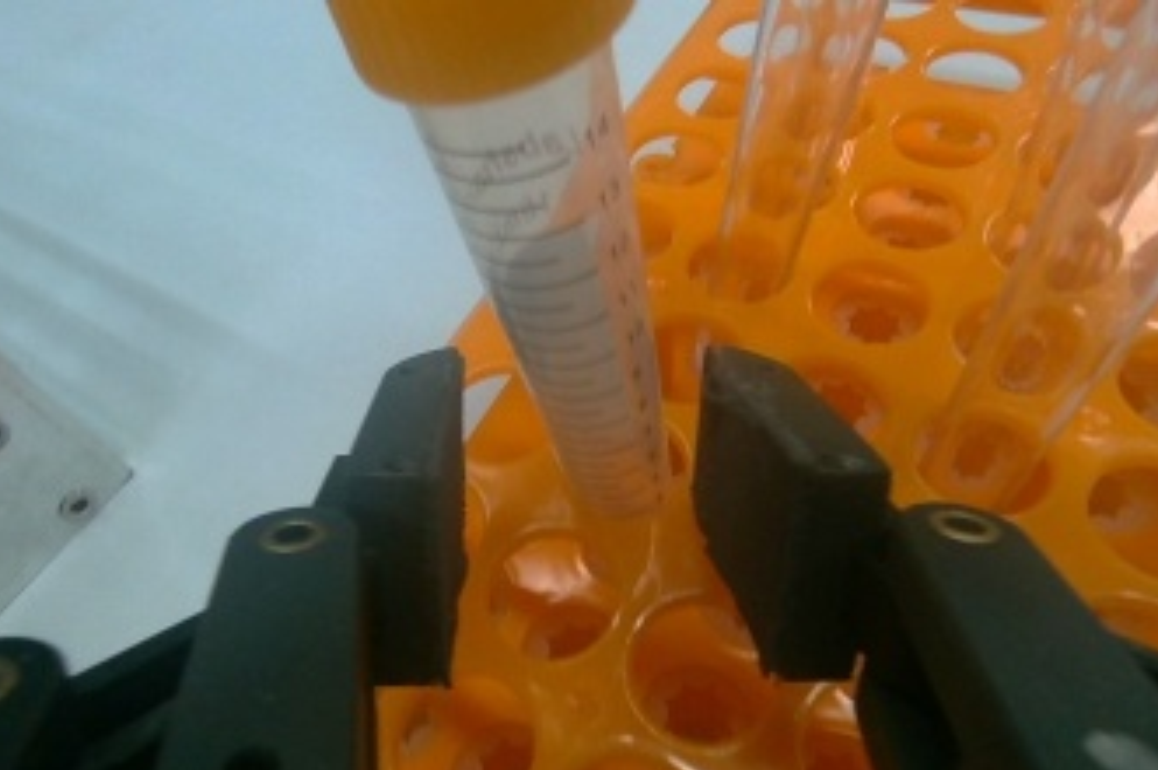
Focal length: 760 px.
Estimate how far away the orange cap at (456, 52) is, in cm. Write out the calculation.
Real size ≈ 1.5 cm
Endpoints: (351, 52), (589, 52)
Apparent size = 589 - 351 = 238 px
Depth = focal length * real size / apparent size = 760 * 1.5 / 238 = 4.8 cm
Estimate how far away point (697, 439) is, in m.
0.09
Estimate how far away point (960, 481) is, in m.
0.11
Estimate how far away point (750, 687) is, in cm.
9.6
